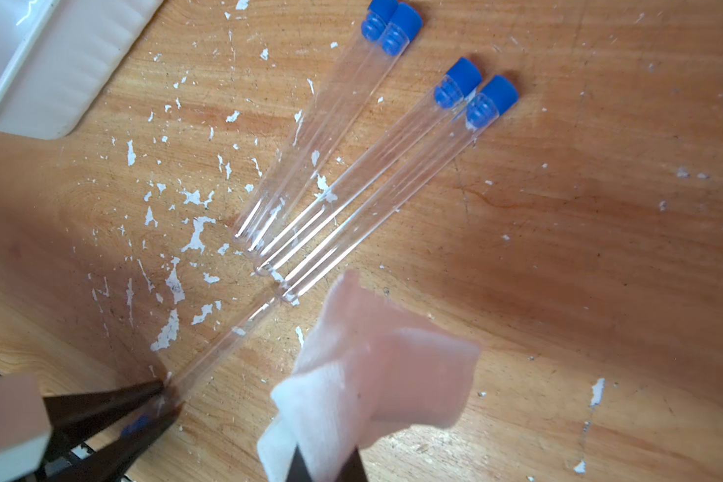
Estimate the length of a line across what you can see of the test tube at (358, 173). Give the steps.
Actual size ≈ 16.3 cm
Edges: (257, 263), (477, 69)
Size in the image = √((477 - 257)² + (263 - 69)²) = 293 px
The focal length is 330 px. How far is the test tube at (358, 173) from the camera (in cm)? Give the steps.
Depth = focal length × actual size / size in the image = 330 × 16.3 / 293 = 18.4 cm
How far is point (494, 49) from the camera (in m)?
0.173
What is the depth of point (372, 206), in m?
0.194
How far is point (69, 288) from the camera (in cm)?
29.6
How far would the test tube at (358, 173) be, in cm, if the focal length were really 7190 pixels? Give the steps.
Depth = focal length × actual size / size in the image = 7190 × 16.3 / 293 = 400.0 cm
